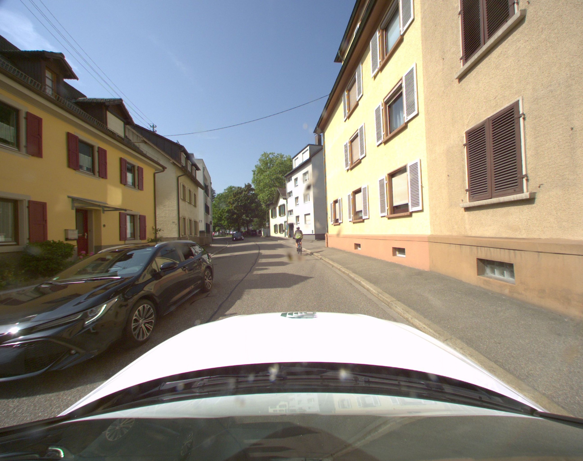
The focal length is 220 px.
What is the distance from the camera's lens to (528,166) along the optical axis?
3.50 meters

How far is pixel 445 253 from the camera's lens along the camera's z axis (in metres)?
5.49

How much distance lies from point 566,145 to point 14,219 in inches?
500

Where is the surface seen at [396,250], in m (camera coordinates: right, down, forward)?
(3.72, 0.78, 8.06)

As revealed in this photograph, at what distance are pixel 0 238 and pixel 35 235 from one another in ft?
2.16

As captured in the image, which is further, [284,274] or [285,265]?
[285,265]

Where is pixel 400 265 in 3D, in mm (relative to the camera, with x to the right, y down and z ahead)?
(3538, 1201, 7351)

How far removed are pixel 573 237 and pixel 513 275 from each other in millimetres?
1026

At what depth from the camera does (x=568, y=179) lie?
298 centimetres

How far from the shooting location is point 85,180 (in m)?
8.69

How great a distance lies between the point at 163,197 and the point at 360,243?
14.7 m

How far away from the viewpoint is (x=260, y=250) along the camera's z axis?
17137 mm

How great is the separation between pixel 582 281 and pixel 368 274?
164 inches

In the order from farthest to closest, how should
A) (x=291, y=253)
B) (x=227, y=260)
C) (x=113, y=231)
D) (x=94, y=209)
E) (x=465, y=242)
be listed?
(x=291, y=253) > (x=227, y=260) > (x=113, y=231) > (x=94, y=209) > (x=465, y=242)

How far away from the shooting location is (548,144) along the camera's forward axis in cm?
320

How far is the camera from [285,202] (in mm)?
37200

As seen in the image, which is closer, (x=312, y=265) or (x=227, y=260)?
(x=312, y=265)

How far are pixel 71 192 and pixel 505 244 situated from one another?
42.1 ft

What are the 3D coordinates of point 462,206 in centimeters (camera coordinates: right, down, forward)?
(367, -48, 479)

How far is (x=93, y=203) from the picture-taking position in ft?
29.4

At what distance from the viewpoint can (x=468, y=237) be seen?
4736 mm

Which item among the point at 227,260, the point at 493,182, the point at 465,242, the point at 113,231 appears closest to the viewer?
the point at 493,182

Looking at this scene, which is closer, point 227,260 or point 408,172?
point 408,172
